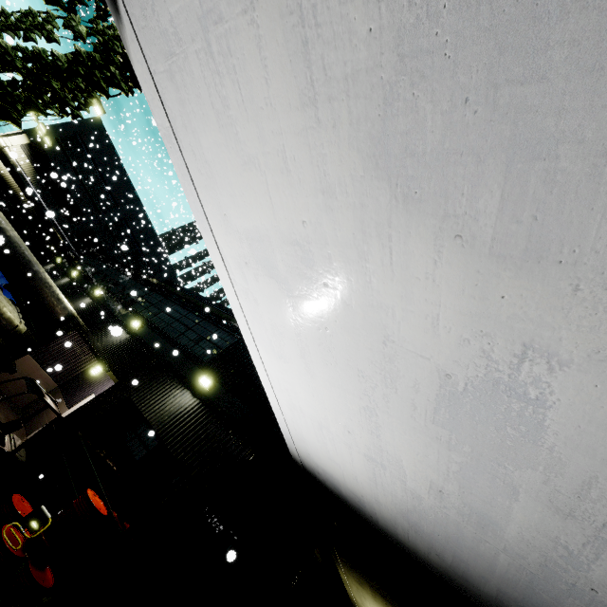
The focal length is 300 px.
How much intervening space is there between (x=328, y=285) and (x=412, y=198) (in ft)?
3.19

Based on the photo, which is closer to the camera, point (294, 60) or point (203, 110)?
point (294, 60)

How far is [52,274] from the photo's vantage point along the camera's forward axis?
2233 cm

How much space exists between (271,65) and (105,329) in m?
14.7

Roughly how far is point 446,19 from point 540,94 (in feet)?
1.41

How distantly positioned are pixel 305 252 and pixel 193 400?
7.79 metres

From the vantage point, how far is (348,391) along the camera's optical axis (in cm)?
299

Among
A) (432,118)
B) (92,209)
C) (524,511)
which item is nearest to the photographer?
(432,118)

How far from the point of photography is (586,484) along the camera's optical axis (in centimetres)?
170

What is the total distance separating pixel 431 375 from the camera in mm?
2090

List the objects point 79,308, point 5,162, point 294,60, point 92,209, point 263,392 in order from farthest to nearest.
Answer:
point 92,209 > point 5,162 > point 79,308 > point 263,392 > point 294,60

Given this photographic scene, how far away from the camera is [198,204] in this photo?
3.07 metres

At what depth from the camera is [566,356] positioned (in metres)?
1.42

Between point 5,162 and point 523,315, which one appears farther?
point 5,162

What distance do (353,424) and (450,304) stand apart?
208 cm

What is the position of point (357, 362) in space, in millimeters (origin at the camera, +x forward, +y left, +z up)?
(2629, -464, -513)

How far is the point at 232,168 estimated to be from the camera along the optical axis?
7.86 feet

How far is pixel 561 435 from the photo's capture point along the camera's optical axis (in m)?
1.65

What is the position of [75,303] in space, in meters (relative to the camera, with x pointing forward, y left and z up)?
(16.64, 12.51, -0.03)

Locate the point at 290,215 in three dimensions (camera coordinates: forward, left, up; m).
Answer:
(2.22, 0.09, 0.64)

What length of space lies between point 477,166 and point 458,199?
154 mm

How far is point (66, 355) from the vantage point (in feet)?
46.1

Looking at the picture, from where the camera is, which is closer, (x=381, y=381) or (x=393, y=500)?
(x=381, y=381)
